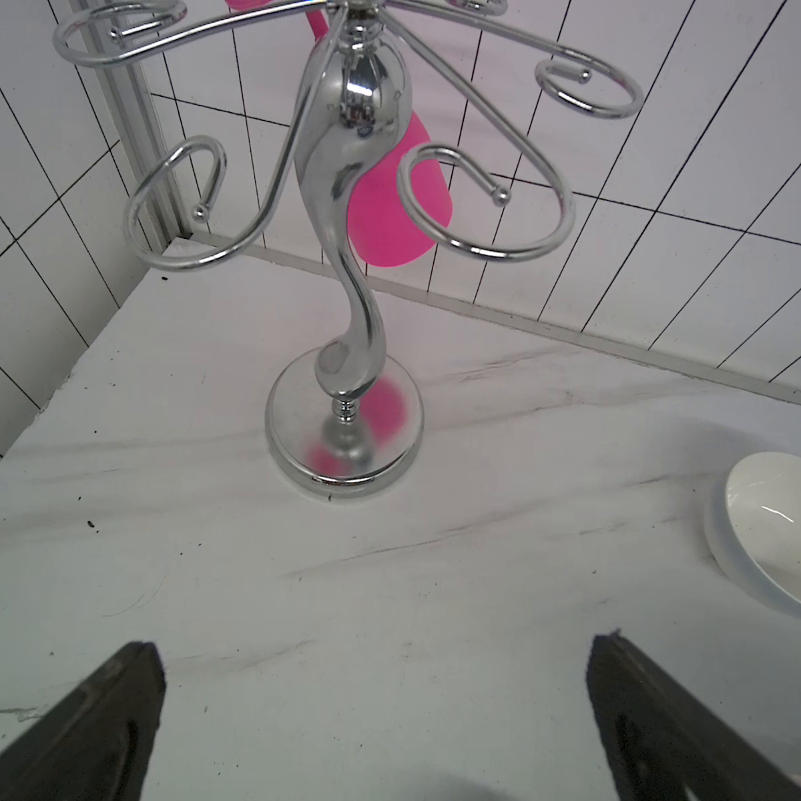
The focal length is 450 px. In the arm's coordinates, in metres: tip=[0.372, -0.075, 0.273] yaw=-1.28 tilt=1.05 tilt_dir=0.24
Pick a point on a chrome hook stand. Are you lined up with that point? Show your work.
Chrome hook stand: pixel (344, 207)
Where the gripper would land if lowered straight down: (326, 698)
Offset right in the image ≈ -0.004 m
Offset up in the image ≈ 0.200 m
Image right, in the arm's axes = (cos(yaw), sin(yaw)) = (cos(-1.28), sin(-1.28)) = (0.287, -0.958)
Image up, in the arm's axes = (-sin(yaw), cos(yaw)) = (0.958, 0.287)
Move = offset right · image right + offset up · image up = -0.004 · (0.287, -0.958) + 0.200 · (0.958, 0.287) = (0.190, 0.061) m
Target = tip + move = (0.372, -0.075) + (0.190, 0.061) = (0.562, -0.014) m
Distance to move = √(0.190² + 0.061²) = 0.200 m
Lined up (within 0.02 m)? 0.200 ≥ 0.02, so no
